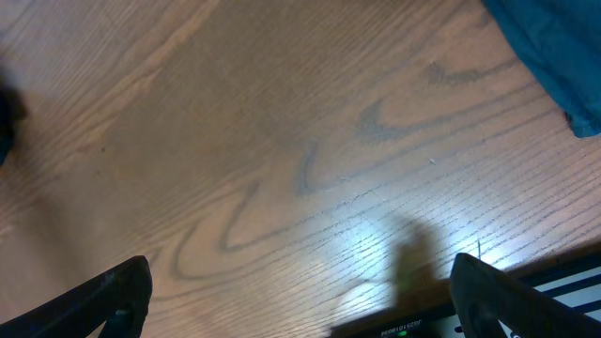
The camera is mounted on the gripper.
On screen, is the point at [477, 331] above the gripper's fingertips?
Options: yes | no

no

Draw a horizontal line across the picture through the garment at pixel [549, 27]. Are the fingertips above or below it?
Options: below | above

below

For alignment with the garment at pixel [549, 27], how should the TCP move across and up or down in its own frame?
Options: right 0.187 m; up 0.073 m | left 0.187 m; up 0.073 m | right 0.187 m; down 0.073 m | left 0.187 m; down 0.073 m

right 0.187 m; up 0.073 m

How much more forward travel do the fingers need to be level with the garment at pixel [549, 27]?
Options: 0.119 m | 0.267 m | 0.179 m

0.179 m

